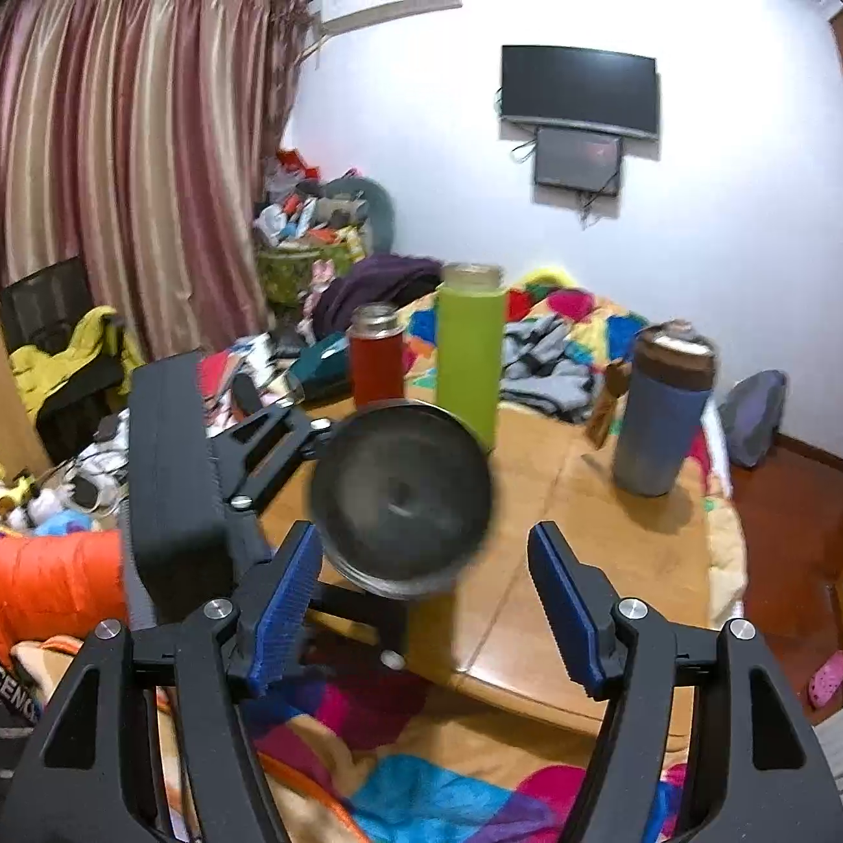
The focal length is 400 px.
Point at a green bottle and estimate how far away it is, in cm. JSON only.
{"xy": [471, 297], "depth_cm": 31.4}
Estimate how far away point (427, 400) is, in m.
0.496
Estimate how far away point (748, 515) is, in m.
1.128
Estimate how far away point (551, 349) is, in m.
0.828
